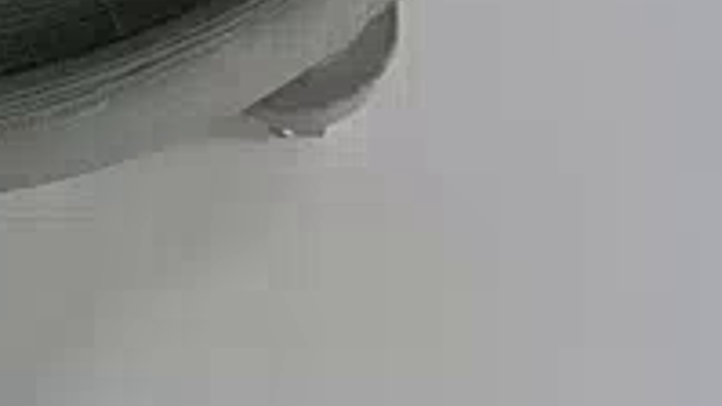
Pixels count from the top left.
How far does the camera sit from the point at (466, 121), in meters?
0.344 meters.
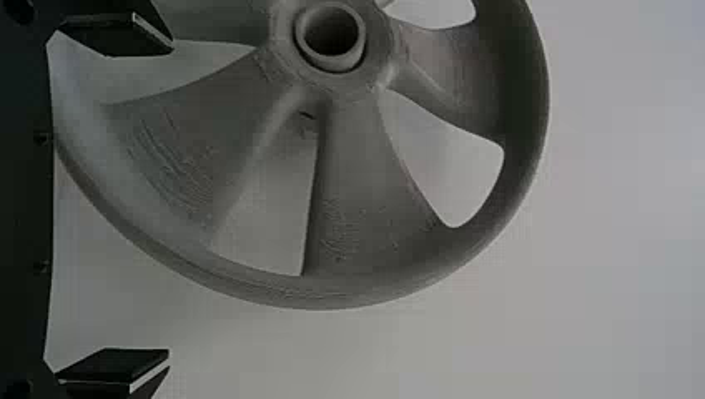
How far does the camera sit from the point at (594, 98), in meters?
0.340 meters.
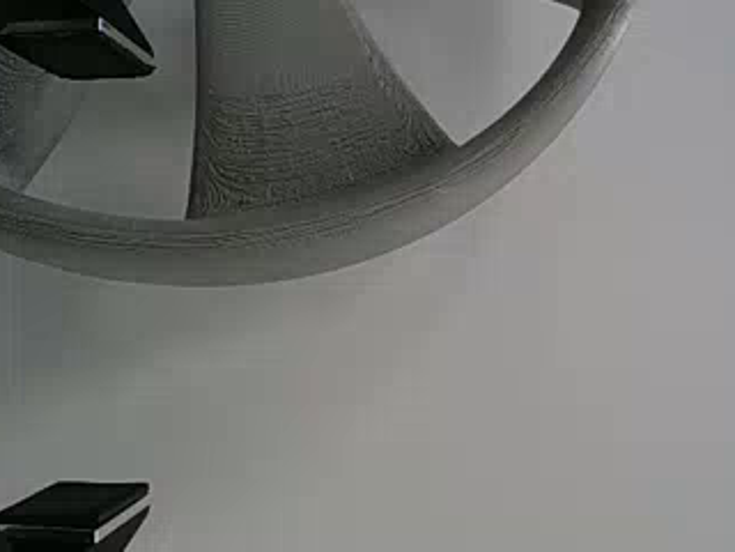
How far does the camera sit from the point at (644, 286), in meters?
0.221 meters.
